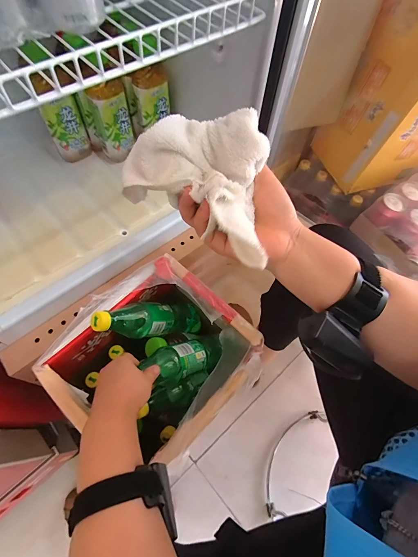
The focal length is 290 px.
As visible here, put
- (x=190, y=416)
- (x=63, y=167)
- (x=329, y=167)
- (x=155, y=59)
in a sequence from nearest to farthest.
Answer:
(x=155, y=59), (x=190, y=416), (x=63, y=167), (x=329, y=167)

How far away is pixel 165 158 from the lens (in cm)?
25.5

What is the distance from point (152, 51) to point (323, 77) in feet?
1.927

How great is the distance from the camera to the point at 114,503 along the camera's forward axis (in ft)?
0.772

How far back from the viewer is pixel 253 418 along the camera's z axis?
763mm

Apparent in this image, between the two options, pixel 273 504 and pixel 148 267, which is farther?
pixel 273 504

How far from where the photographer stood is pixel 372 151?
69.1 cm

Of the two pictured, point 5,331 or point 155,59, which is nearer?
point 155,59

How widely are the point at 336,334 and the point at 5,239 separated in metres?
0.580

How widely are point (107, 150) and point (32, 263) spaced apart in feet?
0.960

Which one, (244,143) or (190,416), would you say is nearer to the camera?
(244,143)

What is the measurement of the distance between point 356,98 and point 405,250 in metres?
0.398

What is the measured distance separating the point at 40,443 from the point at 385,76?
0.977 meters

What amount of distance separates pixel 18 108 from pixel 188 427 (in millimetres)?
403

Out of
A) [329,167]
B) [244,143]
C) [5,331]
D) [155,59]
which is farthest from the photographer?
[329,167]

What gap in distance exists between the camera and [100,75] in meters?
0.279

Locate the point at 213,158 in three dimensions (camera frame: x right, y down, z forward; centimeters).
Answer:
(0.4, -11.2, 26.7)

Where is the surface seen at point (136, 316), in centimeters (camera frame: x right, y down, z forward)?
(-11.8, 6.2, 46.6)

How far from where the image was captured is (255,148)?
0.791 ft

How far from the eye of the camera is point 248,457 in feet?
2.351

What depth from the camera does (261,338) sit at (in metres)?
0.450

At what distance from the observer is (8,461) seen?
0.372 m

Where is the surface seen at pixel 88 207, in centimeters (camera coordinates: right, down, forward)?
(-25.0, -14.8, 59.2)
